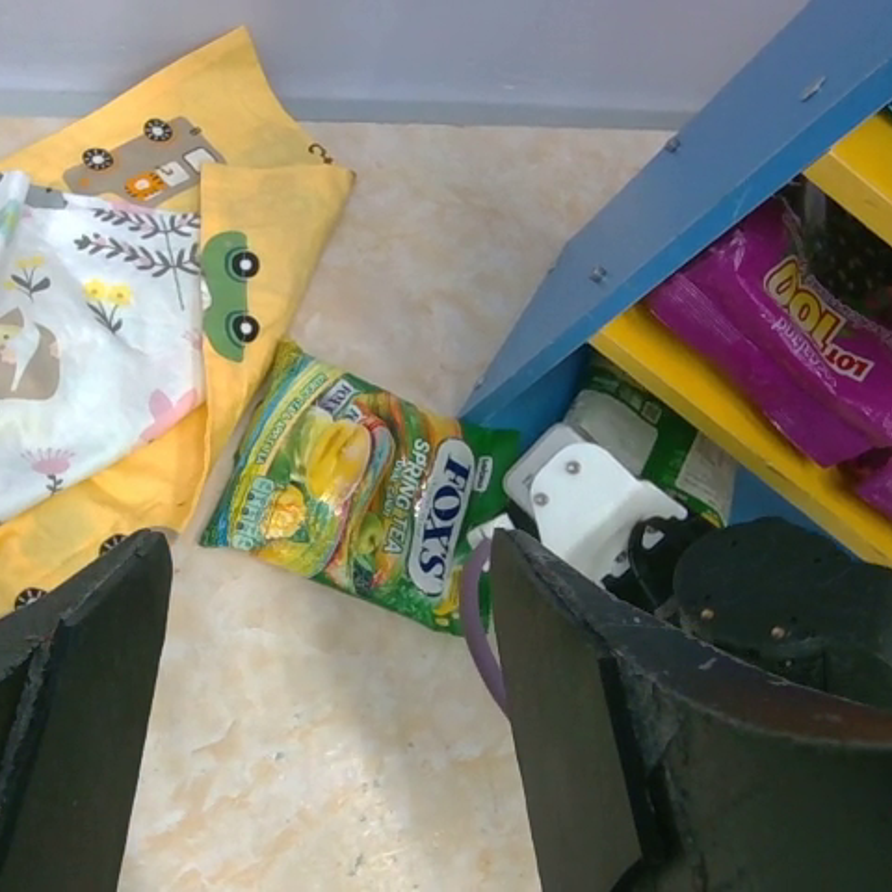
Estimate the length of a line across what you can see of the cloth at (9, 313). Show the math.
Actual size ≈ 18.5 cm
Endpoints: (5, 173), (15, 513)
Size in pixels = √((15 - 5)² + (513 - 173)²) = 340 px
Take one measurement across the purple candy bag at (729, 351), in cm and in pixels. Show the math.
Actual size ≈ 12.6 cm
Endpoints: (659, 288), (848, 458)
Size in pixels = √((848 - 659)² + (458 - 288)²) = 254 px
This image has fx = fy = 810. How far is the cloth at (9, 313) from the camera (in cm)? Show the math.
Depth = focal length · actual size / size in pixels = 810 · 18.5 / 340 = 44.1 cm
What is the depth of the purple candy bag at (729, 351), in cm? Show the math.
Depth = focal length · actual size / size in pixels = 810 · 12.6 / 254 = 40.2 cm
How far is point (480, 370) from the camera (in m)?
0.549
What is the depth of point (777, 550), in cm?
27.7
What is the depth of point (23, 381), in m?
0.408
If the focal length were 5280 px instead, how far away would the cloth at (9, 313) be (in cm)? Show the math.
Depth = focal length · actual size / size in pixels = 5280 · 18.5 / 340 = 287.3 cm
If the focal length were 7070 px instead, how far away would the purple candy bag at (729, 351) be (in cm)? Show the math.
Depth = focal length · actual size / size in pixels = 7070 · 12.6 / 254 = 350.7 cm
